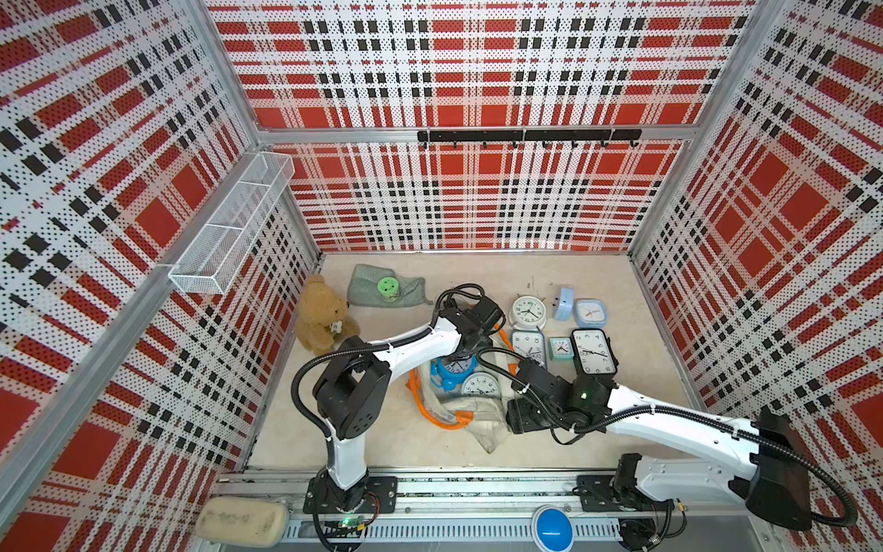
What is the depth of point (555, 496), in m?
0.761
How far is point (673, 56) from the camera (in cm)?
78.7
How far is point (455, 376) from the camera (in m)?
0.899
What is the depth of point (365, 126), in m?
0.907
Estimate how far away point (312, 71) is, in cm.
80.7
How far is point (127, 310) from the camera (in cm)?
56.0
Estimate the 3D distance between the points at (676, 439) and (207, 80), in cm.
114.2
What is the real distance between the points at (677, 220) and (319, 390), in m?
1.083
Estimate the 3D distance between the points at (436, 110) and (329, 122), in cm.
29.0
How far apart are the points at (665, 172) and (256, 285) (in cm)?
122.9
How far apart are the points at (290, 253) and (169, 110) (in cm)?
52.0
